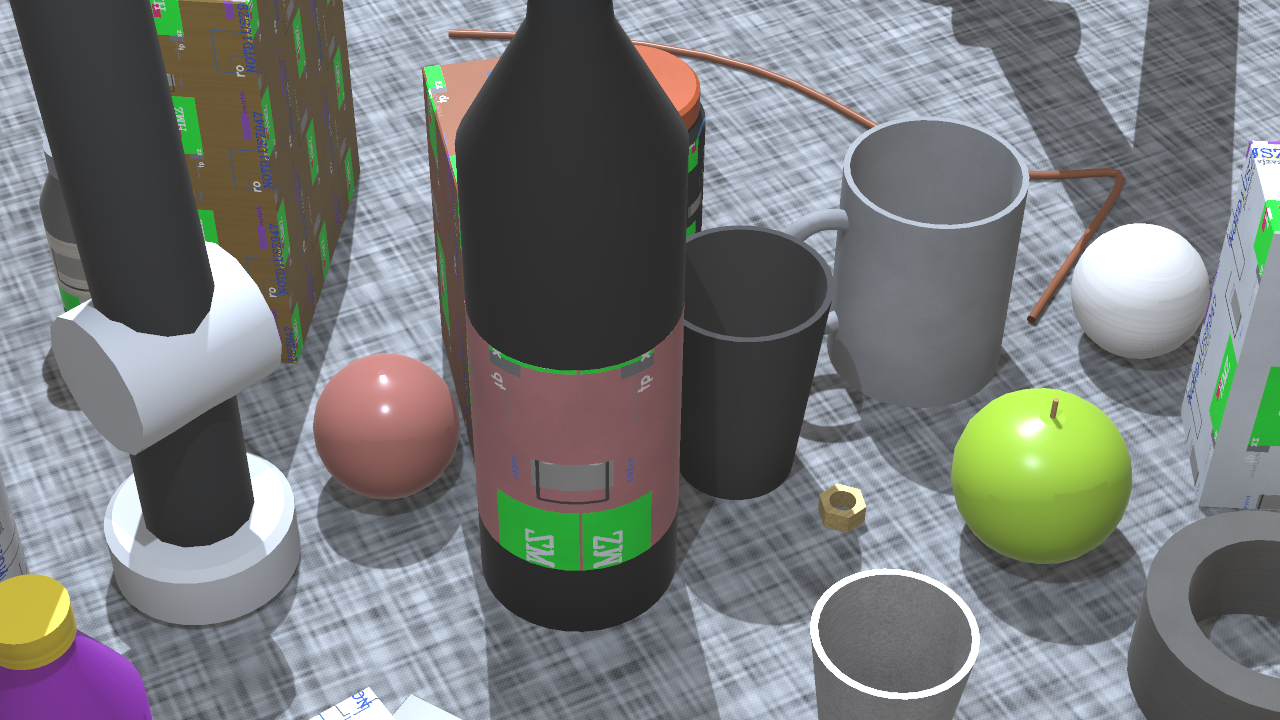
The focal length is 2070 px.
Operator: Of the point at <182, 393> and the mug at <917, 275>, which one is farther from the camera?
Robot: The mug at <917, 275>.
Operator: I need to know: is the point at <309, 146> over 460 mm from the camera? Return a boolean.
Robot: True
Operator: The point at <1253, 698> or the point at <1107, 541>: which one is farther away from the camera?
Robot: The point at <1107, 541>.
Operator: Depth order question: does the point at <681, 96> come after the point at <931, 699> going away from the camera? Return a boolean.
Robot: True
Operator: What's the camera's distance to the point at <1019, 686>?
Robot: 882 mm.
